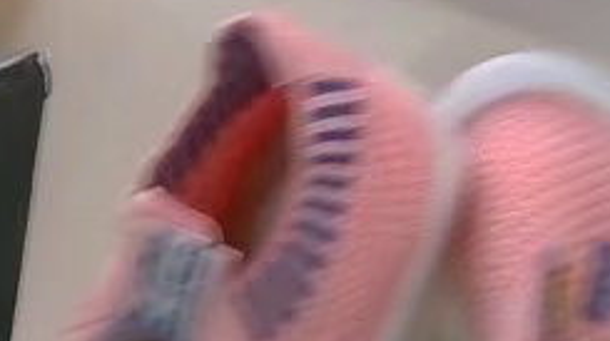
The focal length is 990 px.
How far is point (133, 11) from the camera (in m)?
0.314
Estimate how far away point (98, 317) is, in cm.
22.5
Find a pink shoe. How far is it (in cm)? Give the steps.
Location: (287, 227)
Endpoints: (143, 184), (409, 315)
Span in the image = sqrt((409 - 143)**2 + (315 - 184)**2) = 297 px
Real span ~ 7.2 cm
Distance = focal length * real span / span in the image = 990 * 7.2 / 297 = 24.0 cm
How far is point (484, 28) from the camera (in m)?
0.305
